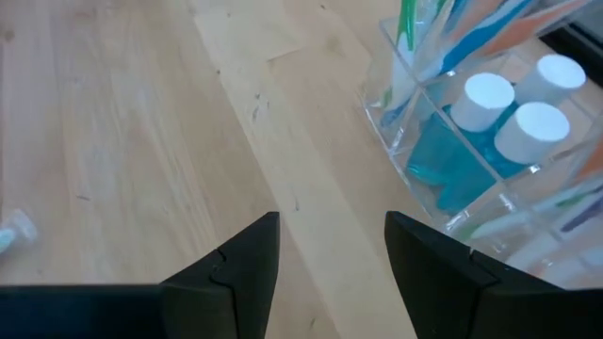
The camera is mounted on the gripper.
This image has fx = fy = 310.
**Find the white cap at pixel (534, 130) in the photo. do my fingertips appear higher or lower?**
In the photo, the fingertips appear lower than the white cap at pixel (534, 130).

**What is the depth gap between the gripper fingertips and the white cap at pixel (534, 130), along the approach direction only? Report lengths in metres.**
Looks like 0.035 metres.

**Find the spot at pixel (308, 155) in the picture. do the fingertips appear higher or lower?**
The fingertips are lower in the picture.

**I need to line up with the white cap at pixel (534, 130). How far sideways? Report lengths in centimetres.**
About 9.2 centimetres to the right, I think.

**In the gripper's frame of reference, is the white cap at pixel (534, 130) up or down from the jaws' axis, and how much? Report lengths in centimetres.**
Go 2.6 centimetres up.

